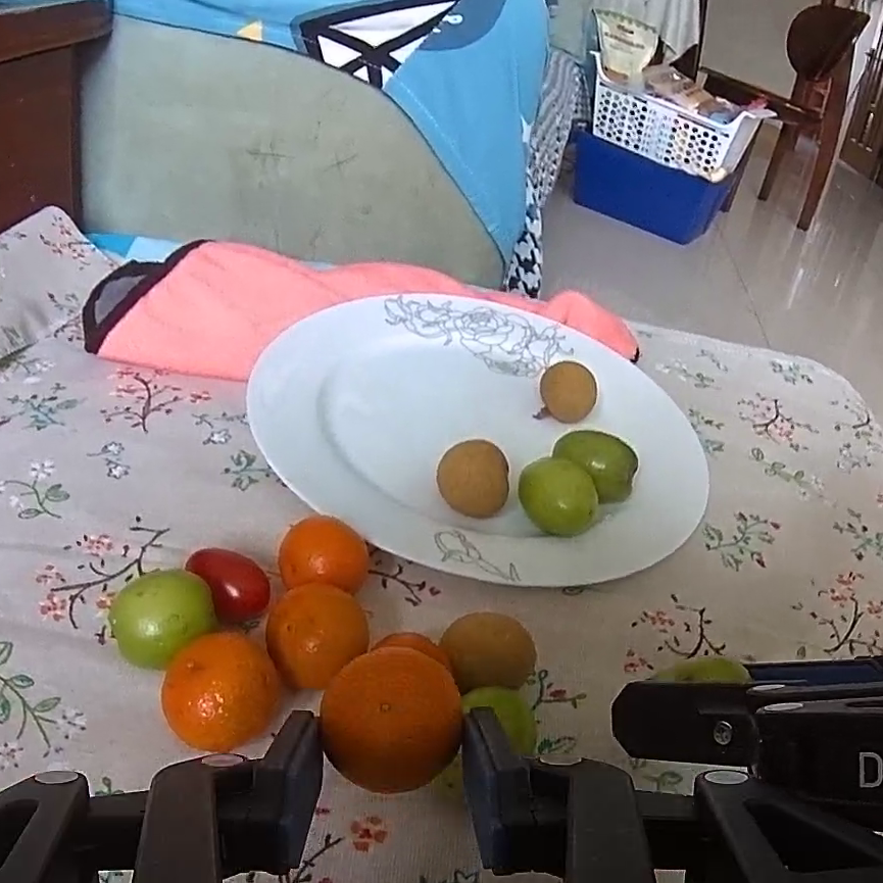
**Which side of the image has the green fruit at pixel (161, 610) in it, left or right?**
left

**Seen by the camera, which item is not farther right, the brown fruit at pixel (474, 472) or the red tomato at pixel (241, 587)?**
the red tomato

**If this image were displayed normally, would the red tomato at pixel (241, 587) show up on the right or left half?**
left

